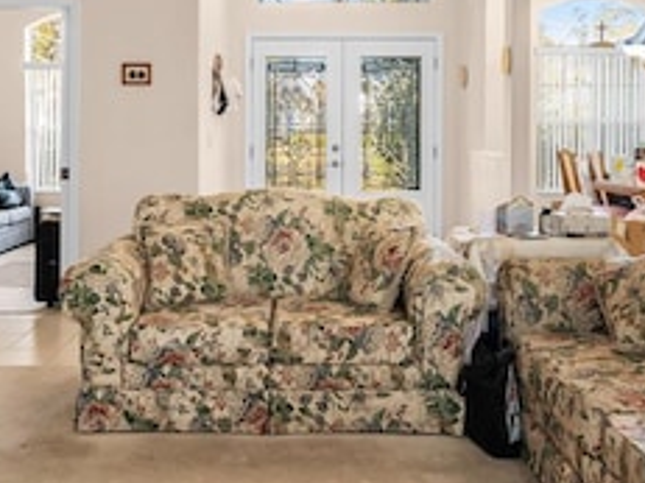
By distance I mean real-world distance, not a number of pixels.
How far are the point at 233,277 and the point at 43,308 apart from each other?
247cm

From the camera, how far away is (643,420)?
2.42 m

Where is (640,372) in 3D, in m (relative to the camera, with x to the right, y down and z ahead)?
(0.97, 0.39, 2.83)

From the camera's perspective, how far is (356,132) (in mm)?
8578

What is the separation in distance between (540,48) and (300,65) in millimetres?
2841

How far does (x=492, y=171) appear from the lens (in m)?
6.81

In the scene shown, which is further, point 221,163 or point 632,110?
point 632,110

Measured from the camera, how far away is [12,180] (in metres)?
9.36

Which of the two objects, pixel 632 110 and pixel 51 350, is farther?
pixel 632 110

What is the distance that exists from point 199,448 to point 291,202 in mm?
1167

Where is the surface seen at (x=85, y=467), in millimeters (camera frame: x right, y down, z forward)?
(-829, 772, 3161)

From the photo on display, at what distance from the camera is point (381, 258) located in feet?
12.2

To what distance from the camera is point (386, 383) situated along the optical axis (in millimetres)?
3479

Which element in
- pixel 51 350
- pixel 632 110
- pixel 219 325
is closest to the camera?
pixel 219 325

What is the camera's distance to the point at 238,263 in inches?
153

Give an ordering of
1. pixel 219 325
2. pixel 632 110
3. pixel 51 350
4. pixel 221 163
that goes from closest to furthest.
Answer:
pixel 219 325
pixel 51 350
pixel 221 163
pixel 632 110

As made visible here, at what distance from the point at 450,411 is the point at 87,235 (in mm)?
2984

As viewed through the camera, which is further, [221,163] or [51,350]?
[221,163]

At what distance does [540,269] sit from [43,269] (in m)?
3.74

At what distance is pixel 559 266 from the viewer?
11.1 ft

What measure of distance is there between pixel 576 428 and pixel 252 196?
189cm

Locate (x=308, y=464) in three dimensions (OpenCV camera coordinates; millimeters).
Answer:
(-54, 765, 3208)

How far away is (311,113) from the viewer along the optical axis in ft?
28.1
